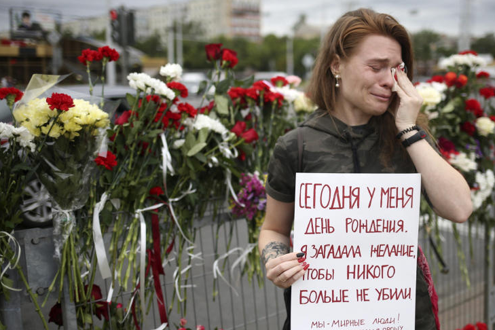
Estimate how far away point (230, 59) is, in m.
2.631
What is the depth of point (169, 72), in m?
2.396
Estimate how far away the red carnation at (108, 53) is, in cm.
218.2
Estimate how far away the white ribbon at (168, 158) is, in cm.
215.4
